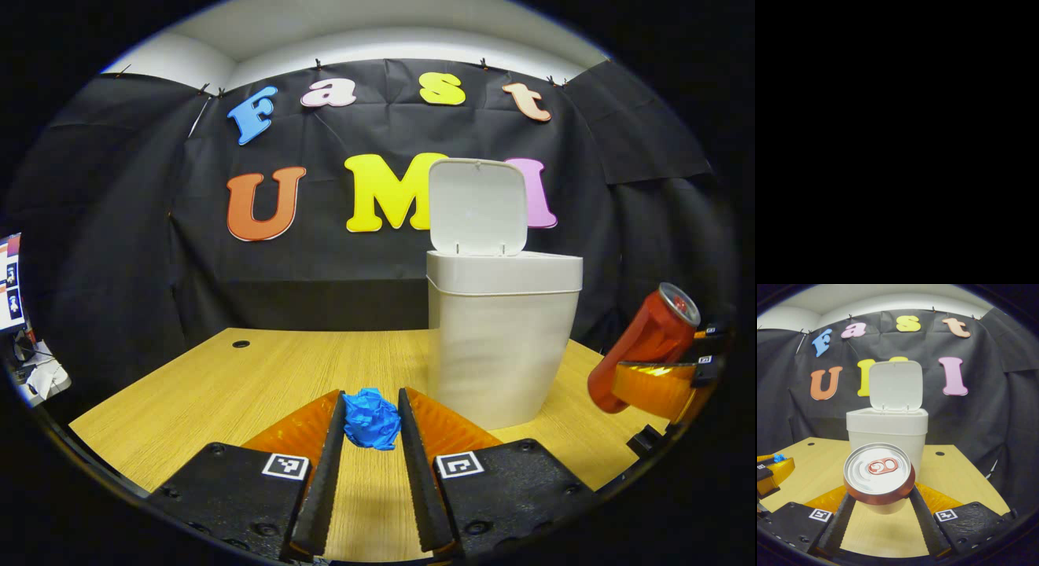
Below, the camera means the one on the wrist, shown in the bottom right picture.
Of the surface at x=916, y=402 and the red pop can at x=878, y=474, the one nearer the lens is the red pop can at x=878, y=474.
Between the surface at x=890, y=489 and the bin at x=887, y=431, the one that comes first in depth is the surface at x=890, y=489.
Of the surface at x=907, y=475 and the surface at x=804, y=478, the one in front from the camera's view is the surface at x=907, y=475.
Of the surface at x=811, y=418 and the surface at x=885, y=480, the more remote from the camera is the surface at x=811, y=418.
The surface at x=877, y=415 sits 26.4cm from the camera.
